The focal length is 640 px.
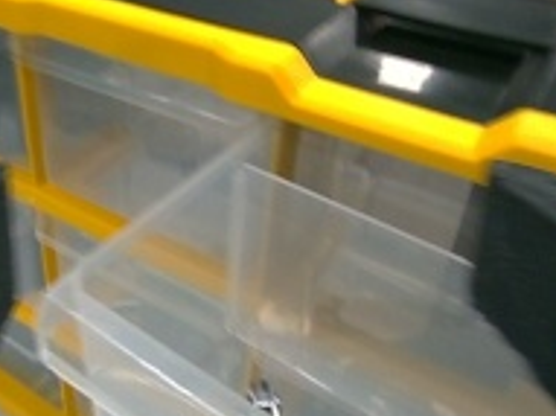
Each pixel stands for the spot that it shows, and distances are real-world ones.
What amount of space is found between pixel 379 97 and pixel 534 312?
4.26 inches

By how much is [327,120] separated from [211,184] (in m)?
0.039

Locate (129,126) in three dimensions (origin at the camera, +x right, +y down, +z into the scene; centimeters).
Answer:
(-5.8, -3.2, 24.2)

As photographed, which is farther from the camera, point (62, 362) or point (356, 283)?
point (356, 283)

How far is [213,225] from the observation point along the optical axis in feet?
0.628

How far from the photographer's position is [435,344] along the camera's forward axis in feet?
0.606

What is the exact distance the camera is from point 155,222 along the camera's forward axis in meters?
0.160

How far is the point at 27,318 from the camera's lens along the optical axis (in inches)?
13.76

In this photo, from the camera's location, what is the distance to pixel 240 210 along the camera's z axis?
197 millimetres

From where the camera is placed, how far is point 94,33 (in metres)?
0.217

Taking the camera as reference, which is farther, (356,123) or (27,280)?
(27,280)

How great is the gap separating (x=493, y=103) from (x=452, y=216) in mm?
36

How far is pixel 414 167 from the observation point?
0.656 ft

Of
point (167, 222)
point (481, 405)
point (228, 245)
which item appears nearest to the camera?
point (167, 222)

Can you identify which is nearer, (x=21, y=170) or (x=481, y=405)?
(x=481, y=405)

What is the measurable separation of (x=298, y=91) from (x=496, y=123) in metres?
0.055

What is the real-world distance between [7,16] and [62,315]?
149 mm

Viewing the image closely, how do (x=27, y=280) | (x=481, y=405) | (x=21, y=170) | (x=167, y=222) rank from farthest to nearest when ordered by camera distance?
(x=27, y=280)
(x=21, y=170)
(x=481, y=405)
(x=167, y=222)

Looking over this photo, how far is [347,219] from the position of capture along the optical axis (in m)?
0.177

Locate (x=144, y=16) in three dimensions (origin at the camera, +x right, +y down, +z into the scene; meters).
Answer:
(-0.046, -0.066, 0.210)

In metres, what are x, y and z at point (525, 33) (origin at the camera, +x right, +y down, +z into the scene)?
(0.084, -0.060, 0.226)

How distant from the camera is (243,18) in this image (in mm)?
215

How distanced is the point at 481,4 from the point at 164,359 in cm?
19.6
